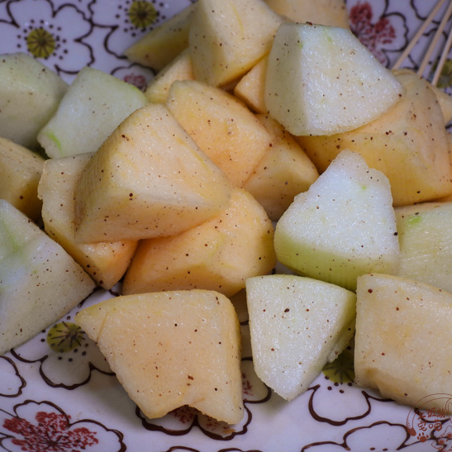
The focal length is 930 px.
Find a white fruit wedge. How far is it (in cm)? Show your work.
Position in the image: (173, 349)
Edge pixels: (85, 308), (240, 384)
Size in pixels = √((240 - 85)² + (384 - 308)²) = 173 px
Actual size ≈ 4.2 cm
Depth = focal length × actual size / size in pixels = 930 × 4.2 / 173 = 22.6 cm
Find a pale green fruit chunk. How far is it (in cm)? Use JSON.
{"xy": [11, 280], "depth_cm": 23.0}
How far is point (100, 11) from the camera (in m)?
0.31
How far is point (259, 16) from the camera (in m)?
0.26
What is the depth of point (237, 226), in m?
0.24
